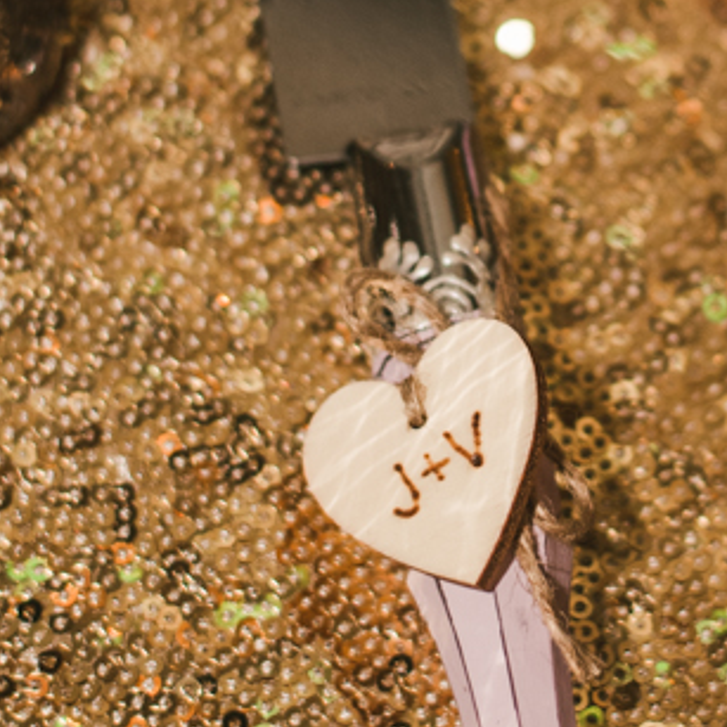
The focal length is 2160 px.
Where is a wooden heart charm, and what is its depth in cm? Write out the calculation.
Position in the image: (434, 460)
Edge pixels: (368, 545), (522, 335)
Span in pixels = √((522 - 368)² + (545 - 335)²) = 260 px
Physical span ≈ 2.7 cm
Depth = focal length × physical span / span in pixels = 2160 × 2.7 / 260 = 22.4 cm
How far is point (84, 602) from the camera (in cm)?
25.2
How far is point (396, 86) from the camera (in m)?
0.26
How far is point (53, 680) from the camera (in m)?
0.25
